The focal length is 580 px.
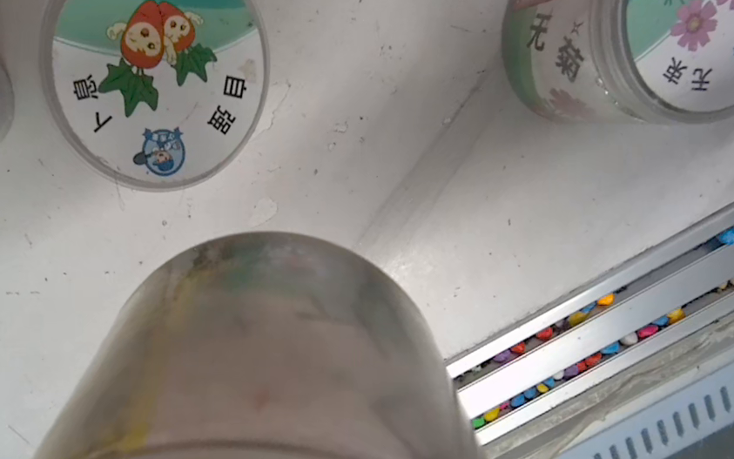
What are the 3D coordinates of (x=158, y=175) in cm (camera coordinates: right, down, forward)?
(-7.9, -1.9, 21.3)

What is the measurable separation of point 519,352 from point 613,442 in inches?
3.63

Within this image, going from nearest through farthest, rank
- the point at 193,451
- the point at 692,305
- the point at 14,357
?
the point at 193,451
the point at 14,357
the point at 692,305

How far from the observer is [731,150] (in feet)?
1.26

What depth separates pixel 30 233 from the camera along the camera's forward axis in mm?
279

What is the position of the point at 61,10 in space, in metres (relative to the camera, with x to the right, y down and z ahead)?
(-0.106, -0.070, 0.195)

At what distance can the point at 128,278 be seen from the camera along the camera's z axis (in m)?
0.30

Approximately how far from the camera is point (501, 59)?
33.7 cm

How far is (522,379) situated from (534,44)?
0.600 ft

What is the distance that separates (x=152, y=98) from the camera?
208 millimetres

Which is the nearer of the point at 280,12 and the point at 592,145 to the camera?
the point at 280,12

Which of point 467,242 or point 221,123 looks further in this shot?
point 467,242

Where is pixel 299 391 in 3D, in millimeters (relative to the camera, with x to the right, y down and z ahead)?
(-9, 19, 73)

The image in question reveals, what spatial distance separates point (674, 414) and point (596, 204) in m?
0.15

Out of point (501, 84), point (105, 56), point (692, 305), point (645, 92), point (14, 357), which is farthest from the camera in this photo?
point (692, 305)

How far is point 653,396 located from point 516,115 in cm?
19.5

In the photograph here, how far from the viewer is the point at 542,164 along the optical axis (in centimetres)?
35.3

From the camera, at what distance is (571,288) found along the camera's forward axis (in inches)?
14.68

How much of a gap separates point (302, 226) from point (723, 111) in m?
0.19

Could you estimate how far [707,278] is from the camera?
0.40 metres

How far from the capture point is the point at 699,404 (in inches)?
16.26

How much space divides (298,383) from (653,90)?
0.23 metres
